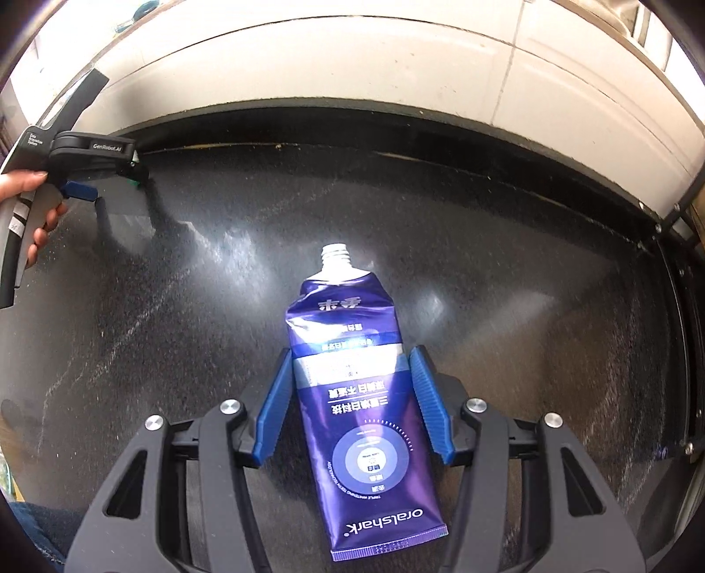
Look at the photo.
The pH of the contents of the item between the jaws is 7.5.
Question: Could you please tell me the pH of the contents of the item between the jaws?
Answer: pH 7.5

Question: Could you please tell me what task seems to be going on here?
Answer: A gripper seems to be picking up or putting down a purple tube on a dark surface.

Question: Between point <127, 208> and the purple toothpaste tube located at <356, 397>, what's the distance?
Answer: About 11.2 inches

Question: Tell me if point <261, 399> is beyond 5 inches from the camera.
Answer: No

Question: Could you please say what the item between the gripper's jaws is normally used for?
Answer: It normally holds toothpaste, which is squeezed out for brushing teeth.

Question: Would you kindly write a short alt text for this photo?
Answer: A purple Oralshark tube lies between the blue-padded jaws of a gripper on a dark, shiny surface.

